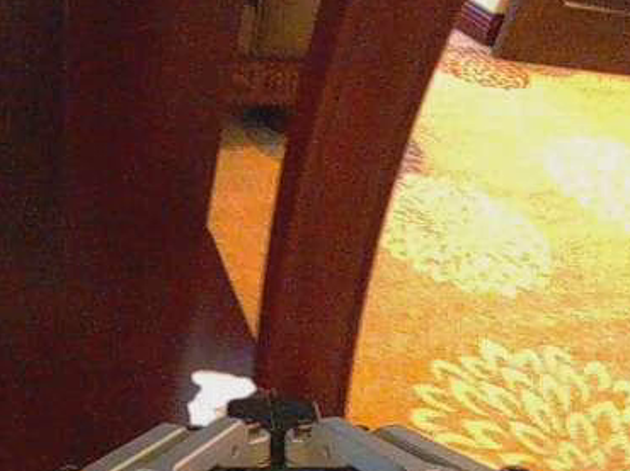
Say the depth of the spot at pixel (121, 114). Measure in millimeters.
702

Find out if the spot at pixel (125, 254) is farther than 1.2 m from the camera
no

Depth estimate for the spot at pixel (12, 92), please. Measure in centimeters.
64.7

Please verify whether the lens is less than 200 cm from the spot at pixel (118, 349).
yes

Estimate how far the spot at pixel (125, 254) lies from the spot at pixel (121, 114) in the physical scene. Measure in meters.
0.171

